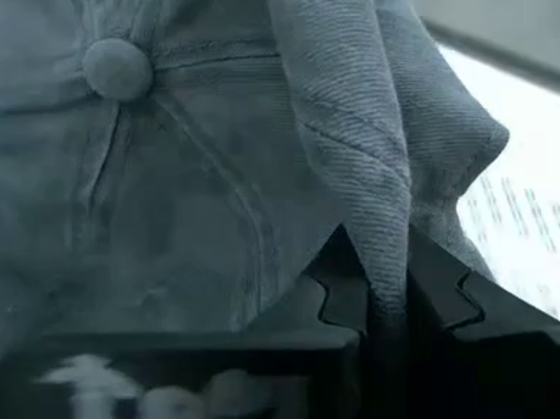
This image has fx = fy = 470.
<question>Looking at the picture, what's the actual width of the top button?</question>
<answer>2.1 centimeters</answer>
